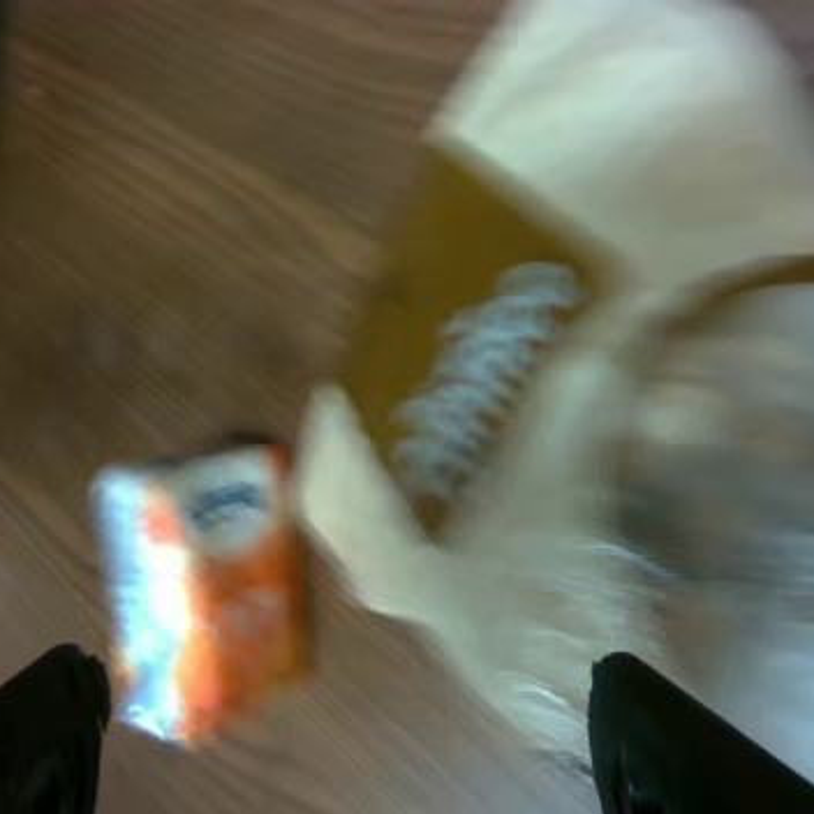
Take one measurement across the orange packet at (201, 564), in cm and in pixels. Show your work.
True size ≈ 7.4 cm
Endpoints: (191, 459), (218, 730)
Apparent size = √((218 - 191)² + (730 - 459)²) = 272 px
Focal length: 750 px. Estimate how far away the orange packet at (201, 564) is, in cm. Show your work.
Distance = focal length × true size / apparent size = 750 × 7.4 / 272 = 20.4 cm
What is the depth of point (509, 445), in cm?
18.1
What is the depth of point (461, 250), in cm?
18.3
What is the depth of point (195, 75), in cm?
22.7
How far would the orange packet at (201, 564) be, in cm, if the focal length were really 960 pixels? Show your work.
Distance = focal length × true size / apparent size = 960 × 7.4 / 272 = 26.1 cm
